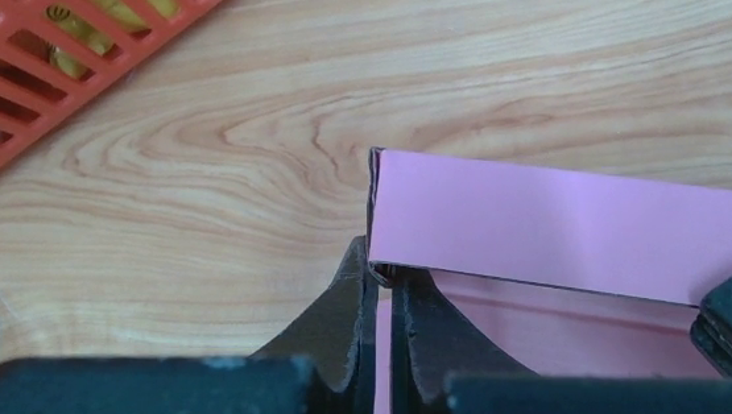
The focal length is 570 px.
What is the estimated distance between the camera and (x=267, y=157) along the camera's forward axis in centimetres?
22.6

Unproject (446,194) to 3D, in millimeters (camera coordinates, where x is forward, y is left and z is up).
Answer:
(105, -15, 2)

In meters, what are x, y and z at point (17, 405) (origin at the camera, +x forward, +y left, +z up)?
(0.033, 0.019, -0.011)

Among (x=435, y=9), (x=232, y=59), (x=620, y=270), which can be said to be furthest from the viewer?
(x=232, y=59)

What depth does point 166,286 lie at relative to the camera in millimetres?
226

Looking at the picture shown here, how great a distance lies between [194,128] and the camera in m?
0.238

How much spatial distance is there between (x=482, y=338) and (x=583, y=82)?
0.460 ft

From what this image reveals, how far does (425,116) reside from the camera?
0.693 ft

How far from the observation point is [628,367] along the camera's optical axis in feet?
0.545

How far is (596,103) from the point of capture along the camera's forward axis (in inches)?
7.66

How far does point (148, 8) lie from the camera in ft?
0.706

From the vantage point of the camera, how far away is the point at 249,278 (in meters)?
0.217

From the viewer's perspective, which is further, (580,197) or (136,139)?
(136,139)

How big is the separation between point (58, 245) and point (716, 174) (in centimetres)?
25.3

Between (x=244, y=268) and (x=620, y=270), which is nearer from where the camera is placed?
(x=620, y=270)

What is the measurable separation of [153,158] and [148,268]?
46mm

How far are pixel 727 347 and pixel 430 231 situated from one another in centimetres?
5.1

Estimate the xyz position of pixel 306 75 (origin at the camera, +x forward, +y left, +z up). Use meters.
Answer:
(0.228, 0.024, 0.053)

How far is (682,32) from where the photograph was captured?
191 millimetres

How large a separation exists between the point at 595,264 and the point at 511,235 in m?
0.015

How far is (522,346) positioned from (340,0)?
0.151 metres

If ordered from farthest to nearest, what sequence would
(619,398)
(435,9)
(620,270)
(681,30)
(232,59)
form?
(232,59) > (435,9) > (681,30) > (620,270) > (619,398)
